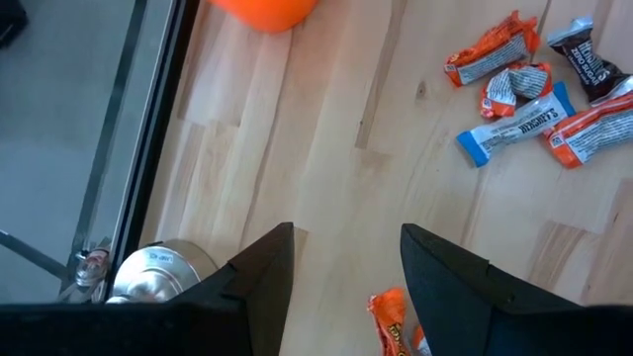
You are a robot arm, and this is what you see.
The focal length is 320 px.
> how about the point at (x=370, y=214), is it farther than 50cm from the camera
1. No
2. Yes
1.
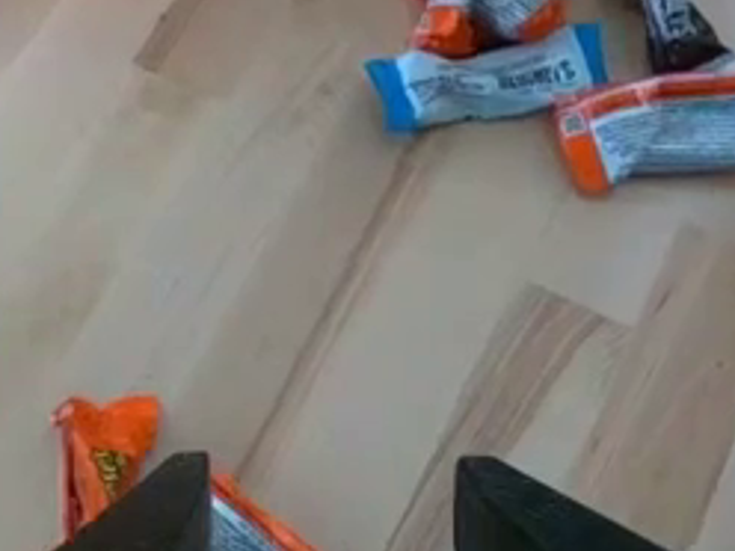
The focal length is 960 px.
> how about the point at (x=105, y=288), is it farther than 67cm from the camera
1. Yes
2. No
2.
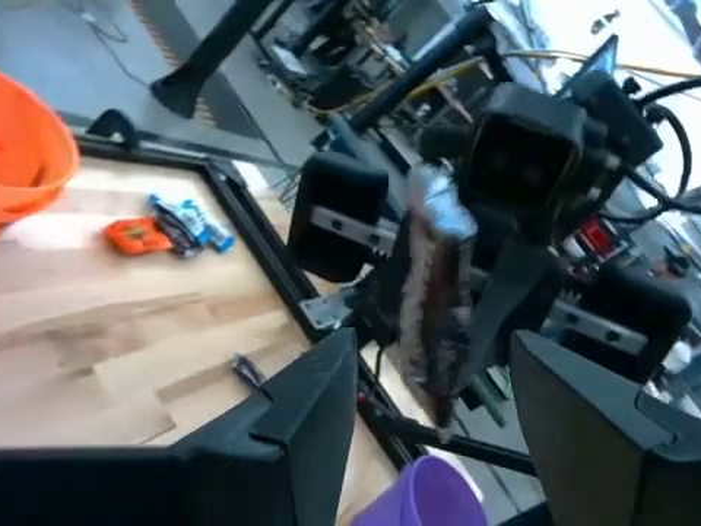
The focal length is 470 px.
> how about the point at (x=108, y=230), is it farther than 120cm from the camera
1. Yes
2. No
2.
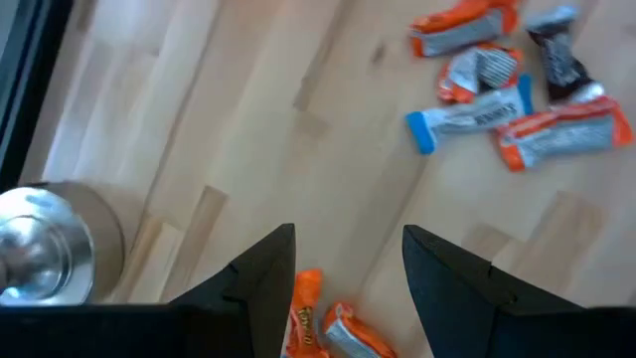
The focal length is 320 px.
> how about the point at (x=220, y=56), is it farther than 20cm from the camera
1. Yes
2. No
1.
